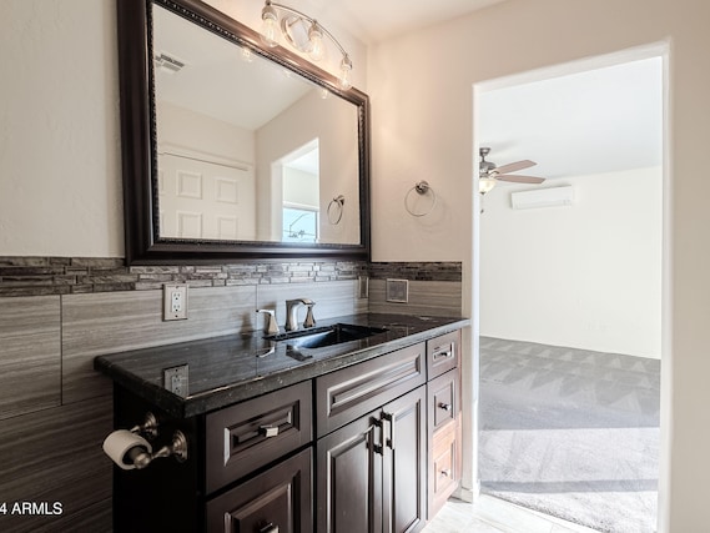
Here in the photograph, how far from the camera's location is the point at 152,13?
1.24 metres

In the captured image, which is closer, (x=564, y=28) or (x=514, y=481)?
(x=564, y=28)

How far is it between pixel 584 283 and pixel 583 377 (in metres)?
1.64

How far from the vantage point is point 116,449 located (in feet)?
2.76

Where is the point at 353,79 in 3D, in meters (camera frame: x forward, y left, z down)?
(2.06, 0.00, -1.04)

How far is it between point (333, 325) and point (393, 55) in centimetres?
153

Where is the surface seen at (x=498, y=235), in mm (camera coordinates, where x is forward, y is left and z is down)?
(5563, -2196, -475)

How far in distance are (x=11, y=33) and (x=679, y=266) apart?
7.36 ft

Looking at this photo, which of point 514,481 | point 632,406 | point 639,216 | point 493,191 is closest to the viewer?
point 514,481

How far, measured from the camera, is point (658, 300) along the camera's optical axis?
4320 mm

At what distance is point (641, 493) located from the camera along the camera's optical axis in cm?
184

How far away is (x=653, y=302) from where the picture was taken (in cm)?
436

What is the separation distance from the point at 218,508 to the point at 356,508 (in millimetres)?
527

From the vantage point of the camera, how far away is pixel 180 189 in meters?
1.33

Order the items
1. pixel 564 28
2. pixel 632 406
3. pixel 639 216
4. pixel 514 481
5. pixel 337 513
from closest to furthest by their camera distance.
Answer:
pixel 337 513 < pixel 564 28 < pixel 514 481 < pixel 632 406 < pixel 639 216

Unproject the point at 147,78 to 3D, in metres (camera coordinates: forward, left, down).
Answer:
(1.23, 0.66, -0.61)

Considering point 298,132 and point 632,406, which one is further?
point 632,406

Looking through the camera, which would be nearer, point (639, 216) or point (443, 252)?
point (443, 252)

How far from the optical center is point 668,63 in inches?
55.7

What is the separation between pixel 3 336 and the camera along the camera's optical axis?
3.19 feet

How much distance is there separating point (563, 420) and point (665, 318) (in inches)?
62.5

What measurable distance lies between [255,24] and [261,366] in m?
1.39

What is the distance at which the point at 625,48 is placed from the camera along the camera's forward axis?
1478 millimetres
